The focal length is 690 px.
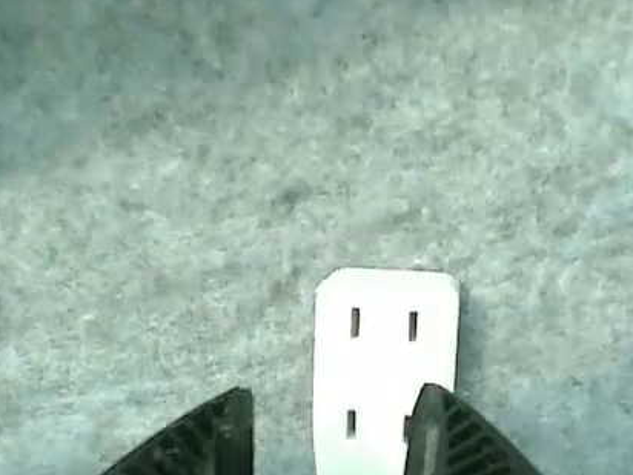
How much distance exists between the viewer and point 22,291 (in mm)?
172

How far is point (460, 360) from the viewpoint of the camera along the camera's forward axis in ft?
0.53

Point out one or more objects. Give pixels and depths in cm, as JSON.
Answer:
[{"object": "white outlet block", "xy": [384, 355], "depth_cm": 14.4}]

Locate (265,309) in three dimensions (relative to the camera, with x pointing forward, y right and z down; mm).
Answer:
(166, -12, 17)

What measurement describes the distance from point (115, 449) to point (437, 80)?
0.391 feet

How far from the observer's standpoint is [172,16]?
16.3 centimetres

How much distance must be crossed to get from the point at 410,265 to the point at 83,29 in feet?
0.31

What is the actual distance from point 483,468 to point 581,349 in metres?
0.07

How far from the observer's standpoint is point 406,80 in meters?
0.16

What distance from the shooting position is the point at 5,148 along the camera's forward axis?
16.9 cm

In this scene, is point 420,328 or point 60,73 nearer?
point 420,328

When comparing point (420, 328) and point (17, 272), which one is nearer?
point (420, 328)

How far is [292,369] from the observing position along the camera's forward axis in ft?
0.55

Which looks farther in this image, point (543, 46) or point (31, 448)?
point (31, 448)

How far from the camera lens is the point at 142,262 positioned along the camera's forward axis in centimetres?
16.8

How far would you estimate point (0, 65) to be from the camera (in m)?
0.17

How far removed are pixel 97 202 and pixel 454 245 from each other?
0.281ft

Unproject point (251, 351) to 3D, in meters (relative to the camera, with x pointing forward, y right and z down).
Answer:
(0.167, -0.016, 0.028)
